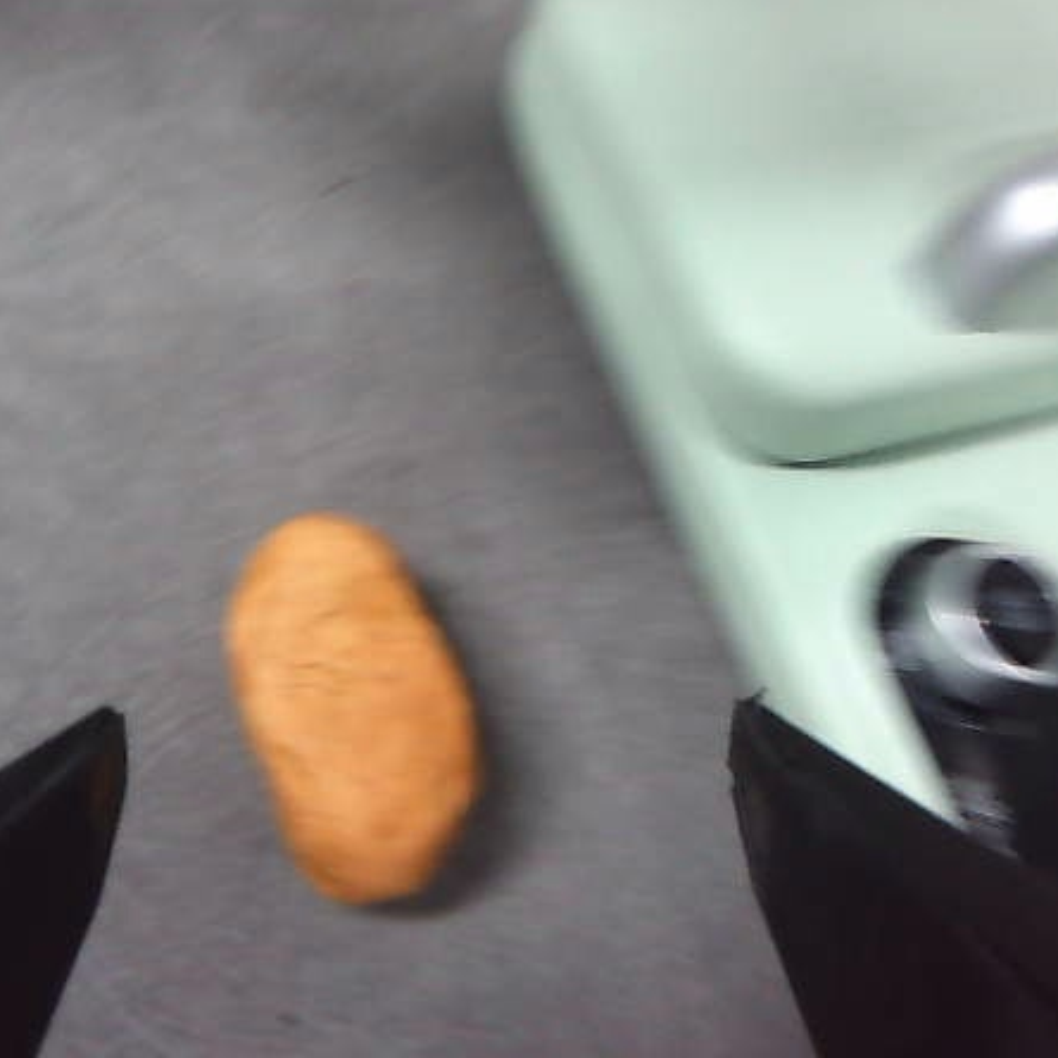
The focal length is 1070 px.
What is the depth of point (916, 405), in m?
0.251
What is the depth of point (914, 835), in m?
0.090
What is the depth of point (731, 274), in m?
0.254
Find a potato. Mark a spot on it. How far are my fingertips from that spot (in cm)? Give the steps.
Where the fingertips would meet: pixel (436, 740), depth ~ 12.3 cm
Potato: pixel (353, 704), depth ~ 24.4 cm
Ahead = object depth - fingertip depth = 24.4 - 12.3 = 12.1 cm
Right of the fingertips ~ -1.8 cm
Down from the fingertips ~ 2.1 cm
Distance = sqrt(ahead**2 + right**2 + down**2) = sqrt(12.1**2 + (-1.8)**2 + 2.1**2) = 12.4 cm
